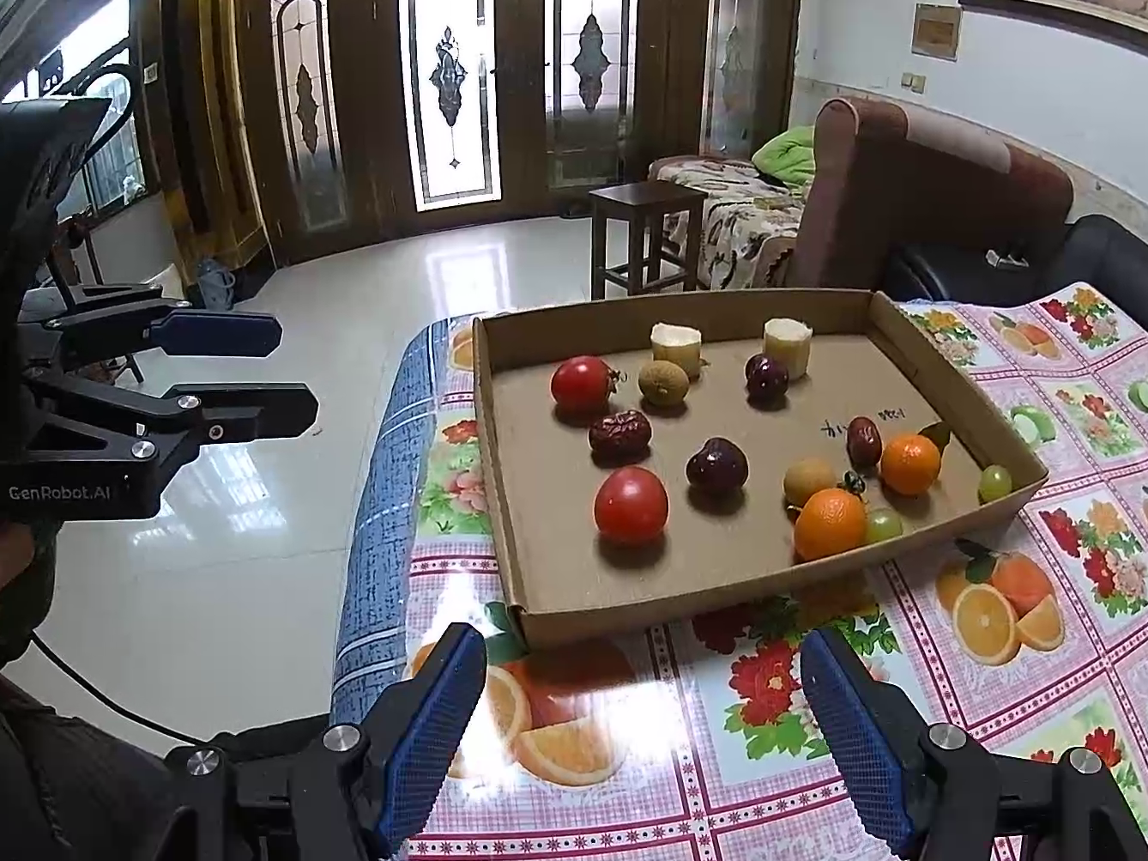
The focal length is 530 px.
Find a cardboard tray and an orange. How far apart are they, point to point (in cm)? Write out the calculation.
Cardboard tray: at (571, 588), depth ≈ 22.3 cm
Orange: at (833, 522), depth ≈ 21.7 cm
Gap across the image ≈ 11.6 cm
Depth gap = 22.3 − 21.7 = 0.6 cm
Distance = √(gap across the image² + depth gap²) = √(11.6² + 0.6²) = 11.6 cm
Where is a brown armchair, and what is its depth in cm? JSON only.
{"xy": [900, 173], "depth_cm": 108.5}
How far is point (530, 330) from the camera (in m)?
0.316
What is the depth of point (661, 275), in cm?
207.8
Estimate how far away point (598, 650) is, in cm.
20.9
